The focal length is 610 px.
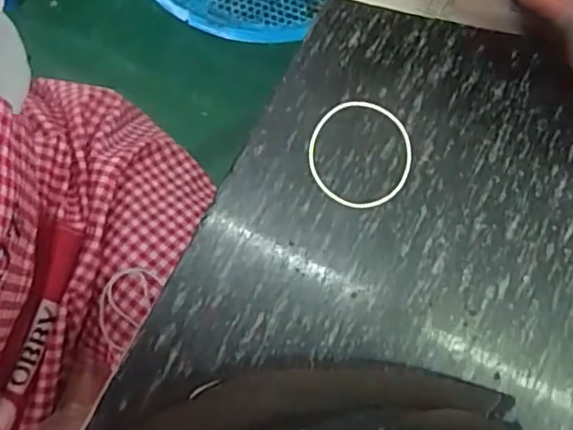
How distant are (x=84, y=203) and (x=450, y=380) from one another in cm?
29.4

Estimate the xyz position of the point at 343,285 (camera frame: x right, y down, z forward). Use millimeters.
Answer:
(30, 35, 310)

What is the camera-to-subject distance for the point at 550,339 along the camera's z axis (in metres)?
0.29

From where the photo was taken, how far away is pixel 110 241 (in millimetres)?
449

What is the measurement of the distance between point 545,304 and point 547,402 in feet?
0.15

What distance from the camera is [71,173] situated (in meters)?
0.46

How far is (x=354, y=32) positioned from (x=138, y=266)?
0.729 feet

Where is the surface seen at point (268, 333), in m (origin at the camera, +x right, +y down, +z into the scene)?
(-0.007, 0.057, 0.311)

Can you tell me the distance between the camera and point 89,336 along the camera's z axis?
17.59 inches

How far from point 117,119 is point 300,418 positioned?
309 millimetres

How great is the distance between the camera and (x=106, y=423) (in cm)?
31.1

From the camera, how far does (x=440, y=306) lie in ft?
1.00

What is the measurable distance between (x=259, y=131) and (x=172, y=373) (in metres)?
0.13

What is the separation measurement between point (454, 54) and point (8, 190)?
23.9 centimetres

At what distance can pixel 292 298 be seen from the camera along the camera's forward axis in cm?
31.2

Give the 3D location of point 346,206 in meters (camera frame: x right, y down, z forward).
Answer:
(0.033, -0.005, 0.317)

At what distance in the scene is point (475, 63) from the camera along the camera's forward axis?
32.4 cm

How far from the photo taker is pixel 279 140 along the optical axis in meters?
0.33
